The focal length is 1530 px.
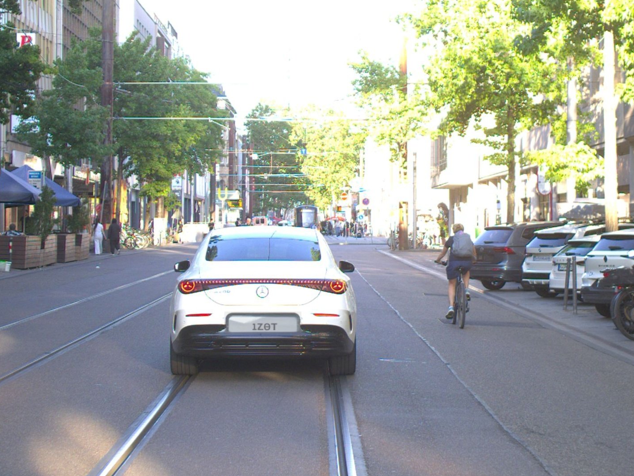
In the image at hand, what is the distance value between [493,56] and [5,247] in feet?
50.8

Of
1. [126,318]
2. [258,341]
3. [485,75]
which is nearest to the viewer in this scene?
[258,341]

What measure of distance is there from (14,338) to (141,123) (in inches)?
2115

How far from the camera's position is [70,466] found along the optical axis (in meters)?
9.55

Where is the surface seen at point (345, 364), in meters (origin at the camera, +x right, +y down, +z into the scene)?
(0.27, 1.20, 14.49)

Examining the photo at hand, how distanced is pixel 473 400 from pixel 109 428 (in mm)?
3582

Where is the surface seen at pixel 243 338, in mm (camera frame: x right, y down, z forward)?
(-665, 912, 13873)

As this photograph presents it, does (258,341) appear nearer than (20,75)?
Yes

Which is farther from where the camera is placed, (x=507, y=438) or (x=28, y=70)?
(x=28, y=70)

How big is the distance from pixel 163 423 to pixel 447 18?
3264cm

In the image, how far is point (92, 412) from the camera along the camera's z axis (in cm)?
1214

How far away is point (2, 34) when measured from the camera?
41746 mm

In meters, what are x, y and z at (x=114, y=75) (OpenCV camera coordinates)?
(-7.94, -6.33, 59.83)

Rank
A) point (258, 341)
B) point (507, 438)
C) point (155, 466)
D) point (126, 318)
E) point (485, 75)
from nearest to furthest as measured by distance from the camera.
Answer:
point (155, 466)
point (507, 438)
point (258, 341)
point (126, 318)
point (485, 75)

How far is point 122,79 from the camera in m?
67.2

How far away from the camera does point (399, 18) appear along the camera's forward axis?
4469cm

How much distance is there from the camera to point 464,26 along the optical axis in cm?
4061

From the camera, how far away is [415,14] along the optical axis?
44.2 meters

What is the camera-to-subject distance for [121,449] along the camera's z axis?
1029 cm

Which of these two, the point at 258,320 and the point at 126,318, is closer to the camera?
the point at 258,320

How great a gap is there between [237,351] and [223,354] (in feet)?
0.44

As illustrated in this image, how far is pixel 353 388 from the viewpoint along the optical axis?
1406 cm

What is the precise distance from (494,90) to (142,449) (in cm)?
3322
